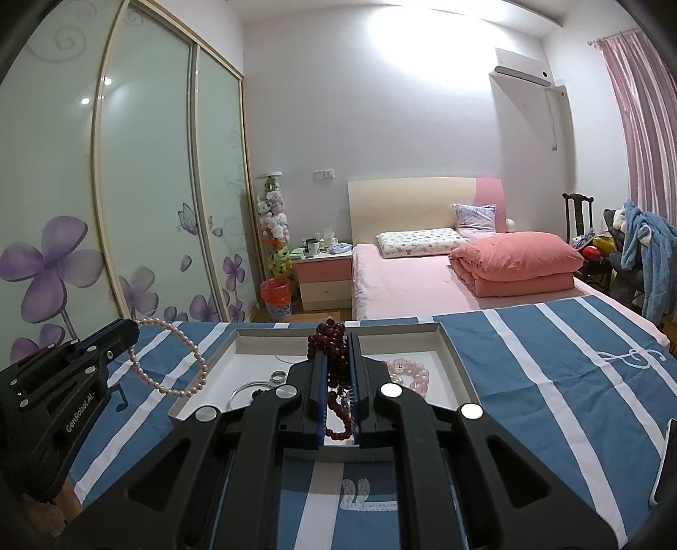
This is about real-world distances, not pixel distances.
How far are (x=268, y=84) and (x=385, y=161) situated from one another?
1.355 metres

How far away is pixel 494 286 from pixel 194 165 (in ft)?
5.956

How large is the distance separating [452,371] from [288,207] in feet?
7.219

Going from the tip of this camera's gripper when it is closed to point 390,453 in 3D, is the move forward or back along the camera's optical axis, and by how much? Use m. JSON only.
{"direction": "forward", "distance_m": 0.055}

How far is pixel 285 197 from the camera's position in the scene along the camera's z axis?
2.256m

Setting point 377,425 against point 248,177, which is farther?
point 248,177

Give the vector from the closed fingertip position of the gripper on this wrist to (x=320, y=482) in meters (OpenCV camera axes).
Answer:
(-0.017, 0.148, 0.048)

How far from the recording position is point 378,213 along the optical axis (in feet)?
7.155

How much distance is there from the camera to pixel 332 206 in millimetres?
2258

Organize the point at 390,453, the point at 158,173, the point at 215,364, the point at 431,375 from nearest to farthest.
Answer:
the point at 390,453, the point at 431,375, the point at 215,364, the point at 158,173

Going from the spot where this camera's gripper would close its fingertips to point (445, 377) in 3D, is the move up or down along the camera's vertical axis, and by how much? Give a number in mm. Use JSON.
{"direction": "down", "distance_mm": 93}

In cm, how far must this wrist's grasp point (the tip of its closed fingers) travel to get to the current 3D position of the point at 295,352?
27.4

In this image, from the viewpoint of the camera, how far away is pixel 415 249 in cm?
181.5

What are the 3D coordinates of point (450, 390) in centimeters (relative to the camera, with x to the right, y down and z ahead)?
(13.3, 13.8, 26.9)

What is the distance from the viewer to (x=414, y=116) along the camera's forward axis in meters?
1.964

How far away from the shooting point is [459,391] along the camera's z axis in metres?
0.256

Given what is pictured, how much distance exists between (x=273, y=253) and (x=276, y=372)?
2.013m

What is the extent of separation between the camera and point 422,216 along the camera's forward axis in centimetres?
215.5

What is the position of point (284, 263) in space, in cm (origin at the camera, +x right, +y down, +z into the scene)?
(-46.0, -9.7, 218.1)

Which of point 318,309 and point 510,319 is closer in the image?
point 510,319

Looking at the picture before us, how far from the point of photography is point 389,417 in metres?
0.070

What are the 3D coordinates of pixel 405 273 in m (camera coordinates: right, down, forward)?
(0.403, -0.011, 1.548)

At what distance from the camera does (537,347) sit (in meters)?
0.303

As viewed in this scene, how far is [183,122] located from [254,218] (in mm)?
1161

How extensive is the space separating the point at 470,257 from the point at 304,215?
151.8cm

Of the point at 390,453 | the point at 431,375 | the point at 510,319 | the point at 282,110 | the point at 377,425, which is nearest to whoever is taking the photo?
the point at 377,425
